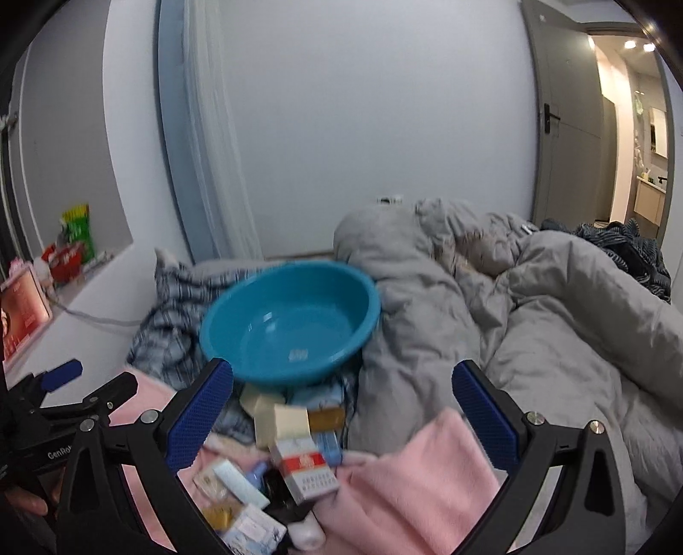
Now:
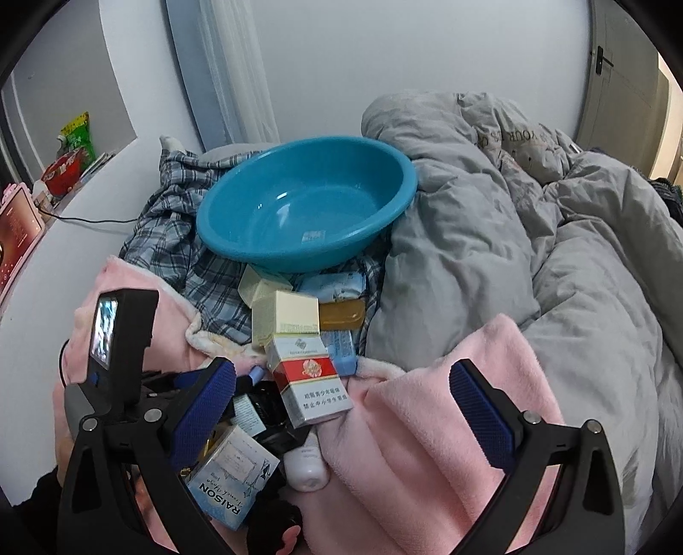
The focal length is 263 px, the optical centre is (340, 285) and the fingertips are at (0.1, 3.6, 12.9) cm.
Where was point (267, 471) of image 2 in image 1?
[277, 535]
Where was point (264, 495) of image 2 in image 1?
[277, 552]
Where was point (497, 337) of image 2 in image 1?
[443, 426]
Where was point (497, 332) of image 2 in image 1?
[444, 422]
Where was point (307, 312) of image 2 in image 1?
[300, 420]
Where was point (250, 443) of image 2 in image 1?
[262, 515]
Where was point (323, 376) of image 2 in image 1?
[316, 466]
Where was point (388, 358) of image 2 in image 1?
[364, 449]
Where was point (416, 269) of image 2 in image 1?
[381, 382]
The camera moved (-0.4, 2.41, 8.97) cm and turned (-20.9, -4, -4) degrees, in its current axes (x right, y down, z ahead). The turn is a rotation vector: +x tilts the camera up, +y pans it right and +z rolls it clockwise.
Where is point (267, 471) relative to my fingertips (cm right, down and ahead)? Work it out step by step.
In image 1: (277, 535)
Lens distortion: too large to triangulate
Depth ~ 18.3 cm
Right of the camera ~ -6.5 cm
Down from the camera ~ 16.4 cm
Offset = (right, down, depth) - fingertips = (-6.5, 16.4, 18.3) - (0.1, 3.6, 12.9) = (-6.6, 12.8, 5.4) cm
Between the fingers? no
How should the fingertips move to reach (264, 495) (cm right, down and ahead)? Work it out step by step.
In image 1: (277, 552)
Lens distortion: too large to triangulate
Depth ~ 15.9 cm
Right of the camera ~ -6.3 cm
Down from the camera ~ 17.4 cm
Offset = (right, down, depth) - fingertips = (-6.3, 17.4, 15.9) - (0.1, 3.6, 12.9) = (-6.4, 13.8, 3.0) cm
Between the fingers? no
